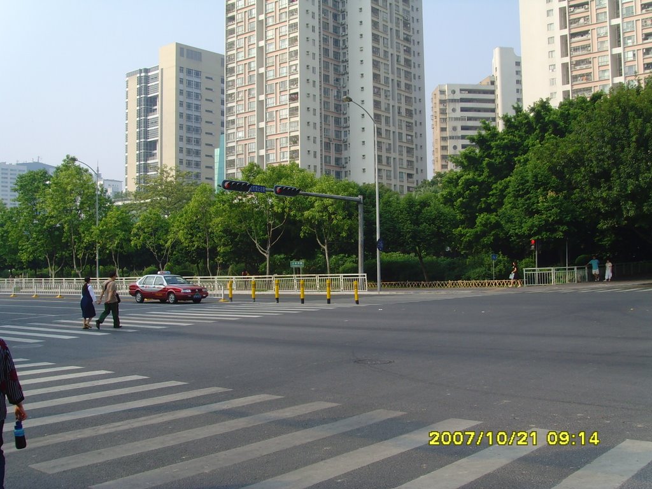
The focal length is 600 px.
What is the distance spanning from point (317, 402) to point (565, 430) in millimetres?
3015

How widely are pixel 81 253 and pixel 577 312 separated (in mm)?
53411

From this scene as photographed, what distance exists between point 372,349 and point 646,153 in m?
29.2

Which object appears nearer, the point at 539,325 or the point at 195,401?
the point at 195,401

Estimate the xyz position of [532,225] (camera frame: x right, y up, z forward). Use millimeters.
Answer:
(13607, 1279, 39438)

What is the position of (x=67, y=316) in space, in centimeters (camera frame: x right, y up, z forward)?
(-1075, -298, 2492)

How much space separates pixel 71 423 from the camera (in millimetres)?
6965

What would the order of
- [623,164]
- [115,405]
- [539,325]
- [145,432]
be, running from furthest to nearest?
[623,164]
[539,325]
[115,405]
[145,432]

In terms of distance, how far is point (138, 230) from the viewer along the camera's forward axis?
55.9 meters

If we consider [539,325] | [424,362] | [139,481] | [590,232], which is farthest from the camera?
[590,232]

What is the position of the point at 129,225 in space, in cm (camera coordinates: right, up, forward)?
(-1959, 187, 5972)

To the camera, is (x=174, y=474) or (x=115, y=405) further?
(x=115, y=405)

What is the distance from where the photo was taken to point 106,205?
210 ft

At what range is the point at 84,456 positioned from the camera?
5680 mm

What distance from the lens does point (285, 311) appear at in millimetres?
23250

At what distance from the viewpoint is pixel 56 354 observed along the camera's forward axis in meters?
13.1

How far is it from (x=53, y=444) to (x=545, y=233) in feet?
123

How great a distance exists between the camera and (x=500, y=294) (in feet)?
101

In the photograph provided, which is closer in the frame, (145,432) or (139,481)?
(139,481)

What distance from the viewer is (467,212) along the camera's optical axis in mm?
46406

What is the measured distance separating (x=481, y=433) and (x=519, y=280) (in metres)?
35.6

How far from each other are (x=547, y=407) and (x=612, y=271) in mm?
41871

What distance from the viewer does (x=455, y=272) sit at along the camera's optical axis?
153 feet
